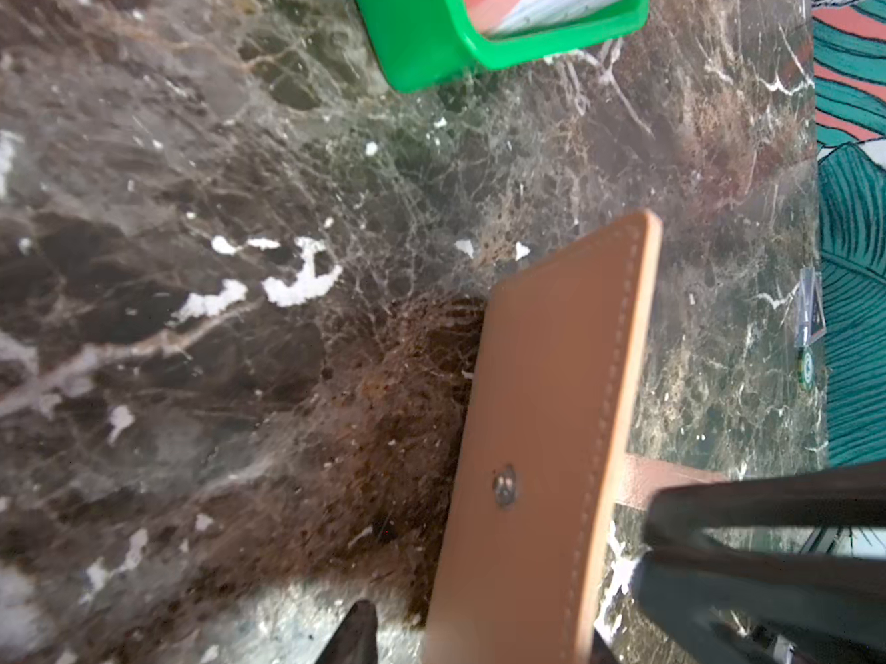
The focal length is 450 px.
left/right distance from the fingertips to the green tray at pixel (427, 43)
Answer: Roughly 0.008 m left.
Distance the end effector must still advance to draw level with the green tray?
Answer: It's 0.068 m.
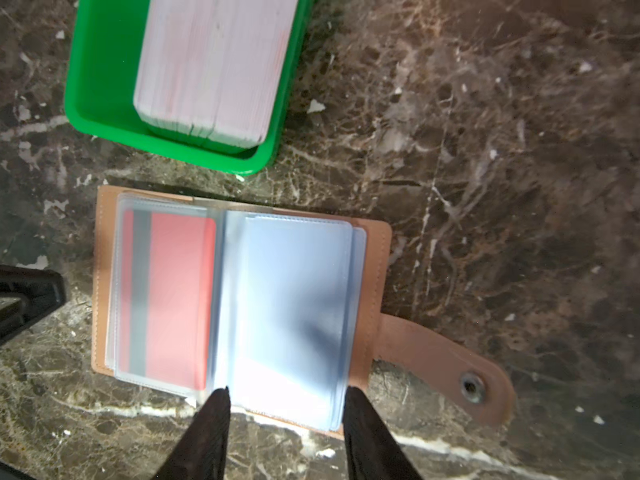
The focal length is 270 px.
left/right distance from the fingertips to the green tray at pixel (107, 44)
Answer: Roughly 0.076 m left.
Distance the end effector must still advance to draw level with the green tray?
Answer: It's 0.075 m.
